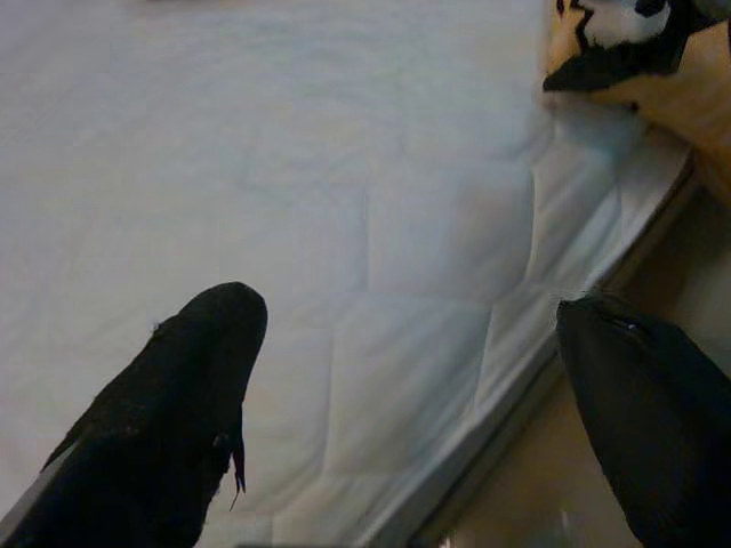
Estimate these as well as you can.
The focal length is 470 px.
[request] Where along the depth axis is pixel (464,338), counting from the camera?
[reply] Depth: 30.2 cm.
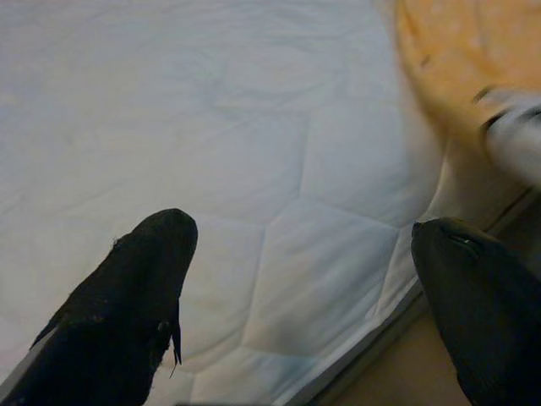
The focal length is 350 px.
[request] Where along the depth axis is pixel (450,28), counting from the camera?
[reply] Depth: 30.0 cm.
